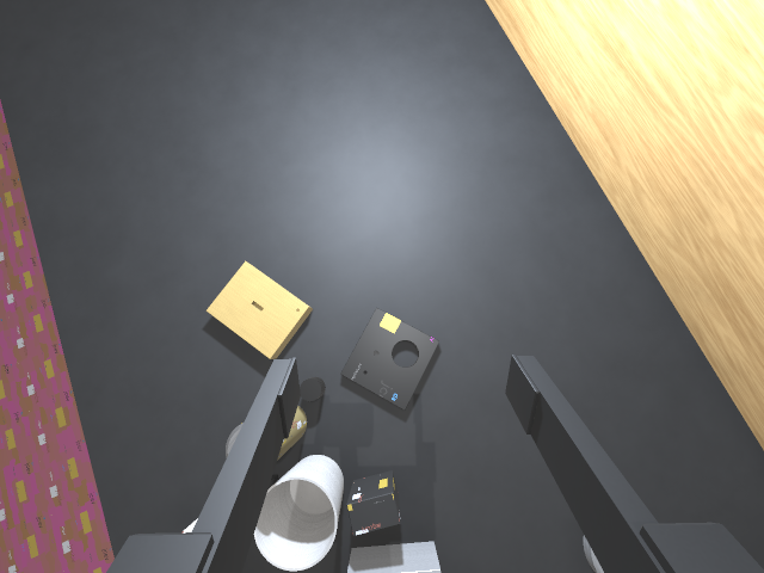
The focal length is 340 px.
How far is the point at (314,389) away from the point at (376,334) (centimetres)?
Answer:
11.0
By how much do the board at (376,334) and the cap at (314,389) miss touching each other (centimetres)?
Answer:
2.7
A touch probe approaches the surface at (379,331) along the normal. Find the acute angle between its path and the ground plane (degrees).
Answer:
90
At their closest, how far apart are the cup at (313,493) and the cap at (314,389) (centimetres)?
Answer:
7.1
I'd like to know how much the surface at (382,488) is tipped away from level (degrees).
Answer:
89
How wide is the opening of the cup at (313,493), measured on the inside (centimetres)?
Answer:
8.3
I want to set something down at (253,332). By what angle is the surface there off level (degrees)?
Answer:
0
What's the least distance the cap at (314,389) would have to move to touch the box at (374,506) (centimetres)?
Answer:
11.7
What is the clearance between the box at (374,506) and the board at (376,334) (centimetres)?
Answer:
8.0
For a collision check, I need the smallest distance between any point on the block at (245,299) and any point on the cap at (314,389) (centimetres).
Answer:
5.5
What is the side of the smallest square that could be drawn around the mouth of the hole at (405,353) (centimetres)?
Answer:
3.8
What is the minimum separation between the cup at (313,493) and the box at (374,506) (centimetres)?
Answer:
0.8
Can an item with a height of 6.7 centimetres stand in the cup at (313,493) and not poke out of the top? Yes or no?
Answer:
Yes
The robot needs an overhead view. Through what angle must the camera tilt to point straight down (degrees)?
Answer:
11
